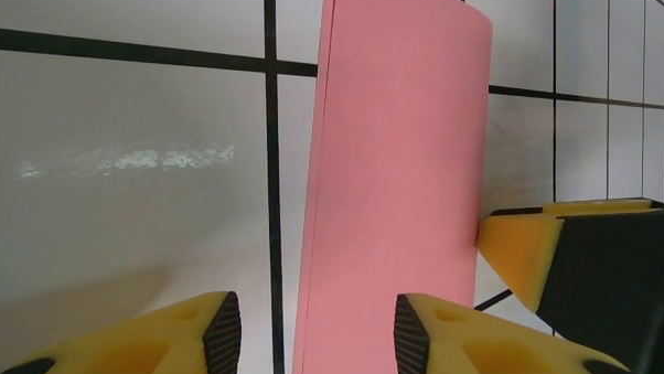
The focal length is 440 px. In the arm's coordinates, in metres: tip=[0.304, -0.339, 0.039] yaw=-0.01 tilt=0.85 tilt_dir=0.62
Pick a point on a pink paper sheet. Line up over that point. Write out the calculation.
Pink paper sheet: at (395, 170)
Where the gripper would land: (241, 282)
Error right in the picture ≈ 0.063 m
Error up in the picture ≈ 0.028 m
Picture right, in the arm's axes = (cos(yaw), sin(yaw)) = (cos(-0.01), sin(-0.01)) = (1.000, -0.010)
Picture up, in the arm's axes = (-sin(yaw), cos(yaw)) = (0.010, 1.000)
Move = error right * picture right + error up * picture up = 0.063 * (1.000, -0.010) + 0.028 * (0.010, 1.000) = (0.063, 0.027) m
New position = tip + move = (0.304, -0.339) + (0.063, 0.027) = (0.367, -0.312) m
Distance to move = sqrt(0.063^2 + 0.027^2) = 0.069 m
Lined up to begin with (within 0.02 m)? 0.069 >= 0.02, so no
